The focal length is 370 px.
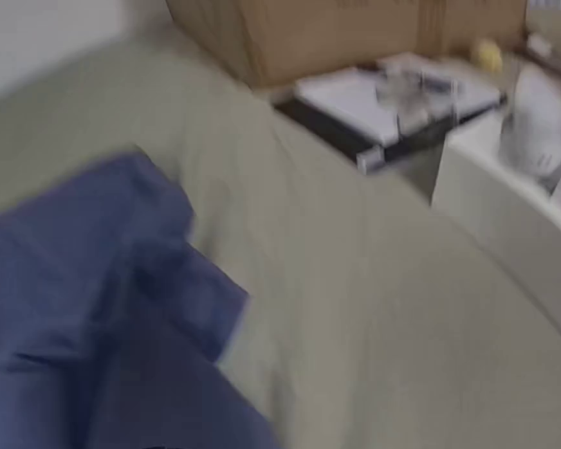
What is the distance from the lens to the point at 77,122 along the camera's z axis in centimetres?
47.7

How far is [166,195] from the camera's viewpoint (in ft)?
1.014

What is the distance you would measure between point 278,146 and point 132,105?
25.1 cm

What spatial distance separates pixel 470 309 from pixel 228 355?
0.165 metres

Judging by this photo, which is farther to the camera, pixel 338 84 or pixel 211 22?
pixel 211 22

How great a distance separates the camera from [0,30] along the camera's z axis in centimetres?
66.0

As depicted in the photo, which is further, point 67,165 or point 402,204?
point 67,165

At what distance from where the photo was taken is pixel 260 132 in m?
0.385

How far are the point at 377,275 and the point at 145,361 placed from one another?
0.544 feet

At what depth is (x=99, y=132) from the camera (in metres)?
0.439

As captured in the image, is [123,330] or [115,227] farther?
[115,227]

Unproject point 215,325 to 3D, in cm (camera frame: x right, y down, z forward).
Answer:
(-4.1, 6.5, 22.8)

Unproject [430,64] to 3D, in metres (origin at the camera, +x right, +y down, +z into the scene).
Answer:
(0.219, -0.224, 0.473)

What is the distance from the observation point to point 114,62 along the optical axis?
2.148ft

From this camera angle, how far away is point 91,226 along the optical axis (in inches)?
11.39

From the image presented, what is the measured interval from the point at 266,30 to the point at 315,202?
0.235 metres

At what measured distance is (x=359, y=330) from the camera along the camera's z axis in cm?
22.2
